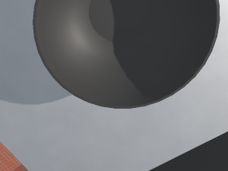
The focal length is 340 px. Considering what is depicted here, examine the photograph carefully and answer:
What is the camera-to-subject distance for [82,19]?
16.50 inches

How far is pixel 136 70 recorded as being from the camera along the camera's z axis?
43.6cm

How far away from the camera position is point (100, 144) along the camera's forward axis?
518 mm

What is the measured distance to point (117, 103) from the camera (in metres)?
0.408

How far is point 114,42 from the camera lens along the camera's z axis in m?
0.438

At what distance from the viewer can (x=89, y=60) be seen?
1.411 feet

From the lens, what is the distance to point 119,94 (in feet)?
1.378

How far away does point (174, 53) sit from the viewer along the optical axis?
42.2cm

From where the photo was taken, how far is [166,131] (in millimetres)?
513
